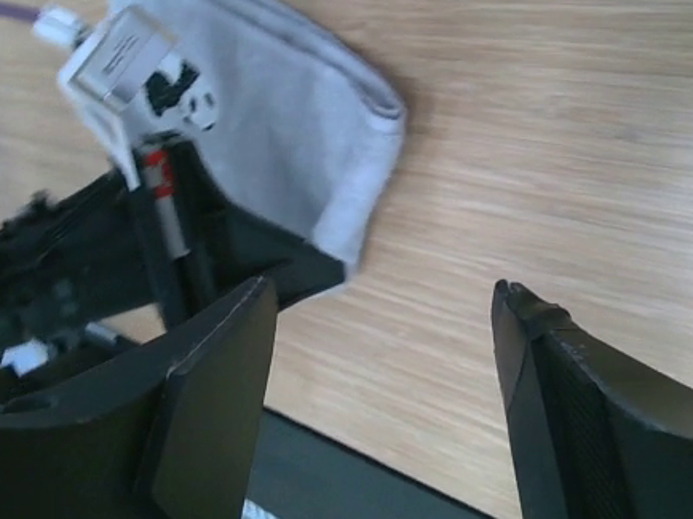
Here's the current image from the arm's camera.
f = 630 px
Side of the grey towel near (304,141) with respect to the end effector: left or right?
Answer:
left
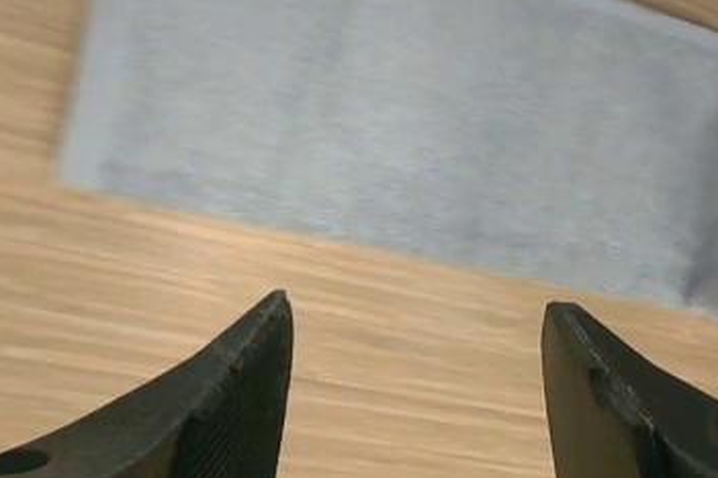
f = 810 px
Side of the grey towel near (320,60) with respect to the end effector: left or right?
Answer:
left
